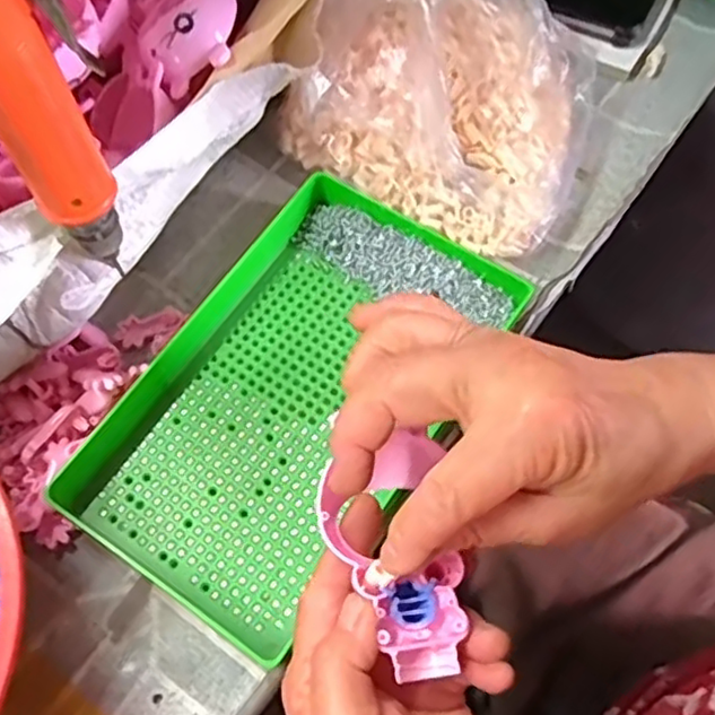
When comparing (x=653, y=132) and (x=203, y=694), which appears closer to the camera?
(x=203, y=694)

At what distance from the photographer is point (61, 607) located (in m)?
0.355

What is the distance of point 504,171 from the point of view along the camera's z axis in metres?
0.466

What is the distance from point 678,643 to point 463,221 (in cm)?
28.6

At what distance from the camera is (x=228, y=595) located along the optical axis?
349 millimetres

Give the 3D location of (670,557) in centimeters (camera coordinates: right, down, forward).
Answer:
(19.0, 12.3, 43.5)

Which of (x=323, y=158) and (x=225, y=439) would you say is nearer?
(x=225, y=439)

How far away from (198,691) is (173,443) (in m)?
0.131

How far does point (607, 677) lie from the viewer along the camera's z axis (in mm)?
429

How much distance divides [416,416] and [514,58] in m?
0.319

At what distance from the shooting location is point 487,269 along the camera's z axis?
1.345 feet

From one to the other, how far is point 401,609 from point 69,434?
0.711ft

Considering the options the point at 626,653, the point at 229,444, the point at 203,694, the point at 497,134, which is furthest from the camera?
the point at 497,134

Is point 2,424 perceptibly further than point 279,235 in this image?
No

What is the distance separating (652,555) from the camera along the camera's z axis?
43.2 centimetres

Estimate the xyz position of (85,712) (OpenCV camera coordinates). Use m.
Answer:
(-0.135, 0.176, 0.330)

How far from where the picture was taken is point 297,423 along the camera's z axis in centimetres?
39.0

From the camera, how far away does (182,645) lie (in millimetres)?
345

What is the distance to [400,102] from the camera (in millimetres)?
467

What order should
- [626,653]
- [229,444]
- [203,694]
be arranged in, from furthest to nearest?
[626,653]
[229,444]
[203,694]

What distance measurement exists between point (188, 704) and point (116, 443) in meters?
0.140

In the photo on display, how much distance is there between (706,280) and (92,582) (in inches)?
27.59

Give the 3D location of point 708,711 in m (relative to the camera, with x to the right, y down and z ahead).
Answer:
(0.168, 0.170, 0.335)
